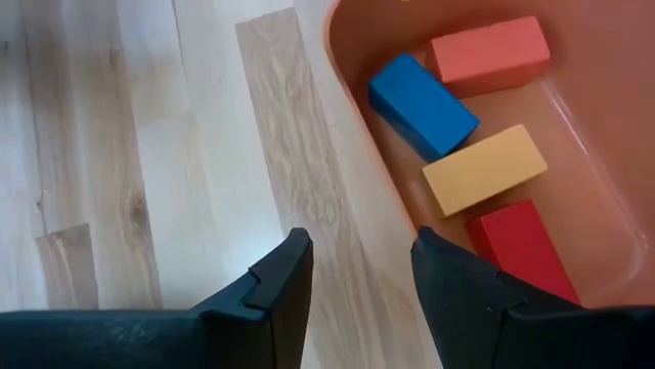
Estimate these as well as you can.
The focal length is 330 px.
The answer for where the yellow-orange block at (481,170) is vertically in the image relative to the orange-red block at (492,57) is down.
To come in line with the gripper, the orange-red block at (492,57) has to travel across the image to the left.
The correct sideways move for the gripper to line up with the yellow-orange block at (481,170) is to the right.
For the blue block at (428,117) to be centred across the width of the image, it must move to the left.
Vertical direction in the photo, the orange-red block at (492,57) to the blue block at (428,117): down.
